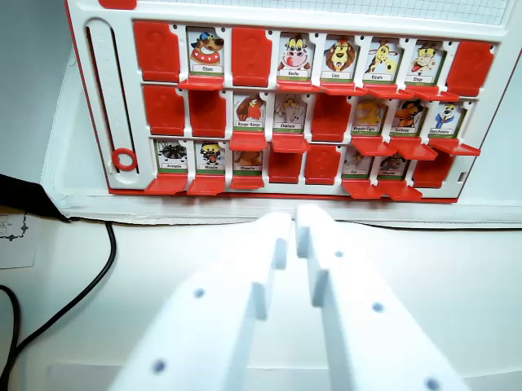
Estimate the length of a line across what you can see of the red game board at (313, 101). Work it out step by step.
Real span ~ 30.7 cm
Endpoints: (87, 96), (490, 105)
Apparent span = sqrt((490 - 87)**2 + (105 - 96)**2) = 403 px
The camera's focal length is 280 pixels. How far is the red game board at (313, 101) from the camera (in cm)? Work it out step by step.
Depth = focal length * real span / apparent span = 280 * 30.7 / 403 = 21.3 cm
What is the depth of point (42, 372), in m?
0.209
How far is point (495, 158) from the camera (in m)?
0.293
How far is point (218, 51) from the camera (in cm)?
20.3
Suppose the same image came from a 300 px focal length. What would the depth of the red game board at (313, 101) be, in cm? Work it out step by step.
Depth = focal length * real span / apparent span = 300 * 30.7 / 403 = 22.9 cm
